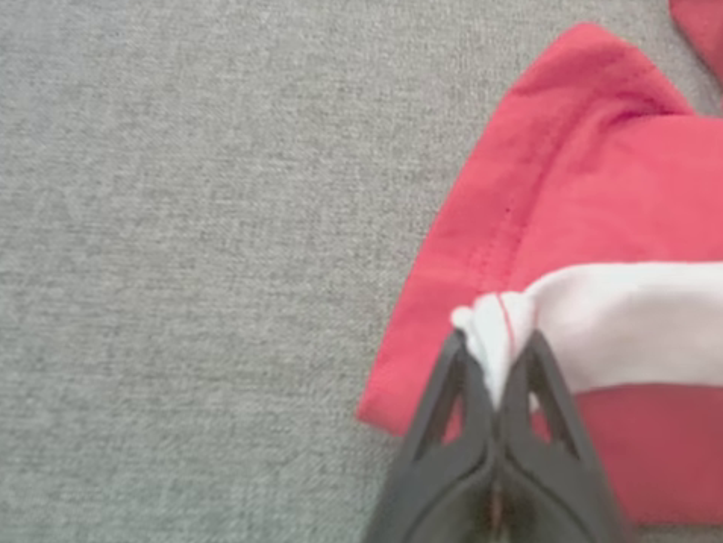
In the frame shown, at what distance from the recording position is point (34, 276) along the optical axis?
0.488ft

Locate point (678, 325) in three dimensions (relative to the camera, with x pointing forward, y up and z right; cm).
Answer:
(10.3, -0.8, 4.6)

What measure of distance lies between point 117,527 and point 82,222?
6.3cm

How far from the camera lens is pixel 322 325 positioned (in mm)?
141

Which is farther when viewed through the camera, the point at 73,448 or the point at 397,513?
the point at 73,448

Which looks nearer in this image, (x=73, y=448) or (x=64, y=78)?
(x=73, y=448)

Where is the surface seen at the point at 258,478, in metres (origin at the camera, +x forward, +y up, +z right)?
(0.125, -0.034, -0.016)

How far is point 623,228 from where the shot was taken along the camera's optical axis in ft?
0.456

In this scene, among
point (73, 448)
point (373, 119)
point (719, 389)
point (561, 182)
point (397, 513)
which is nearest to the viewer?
point (397, 513)

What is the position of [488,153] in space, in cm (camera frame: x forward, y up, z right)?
(15.2, 2.4, 2.6)

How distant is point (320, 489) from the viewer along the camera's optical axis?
4.85 inches

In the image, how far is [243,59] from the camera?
191mm

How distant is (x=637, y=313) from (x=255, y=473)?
0.219 ft

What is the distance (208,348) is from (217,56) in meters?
0.085

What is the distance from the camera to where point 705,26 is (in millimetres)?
189

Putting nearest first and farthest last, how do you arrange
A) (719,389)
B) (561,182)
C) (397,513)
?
(397,513) → (719,389) → (561,182)

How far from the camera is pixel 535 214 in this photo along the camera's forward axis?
0.148m

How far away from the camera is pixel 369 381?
0.408 ft

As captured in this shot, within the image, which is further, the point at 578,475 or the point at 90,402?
the point at 90,402

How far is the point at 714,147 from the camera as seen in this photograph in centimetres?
14.6

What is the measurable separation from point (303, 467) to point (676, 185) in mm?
90

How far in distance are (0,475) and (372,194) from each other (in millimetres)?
84

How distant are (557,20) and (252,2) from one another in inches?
3.31
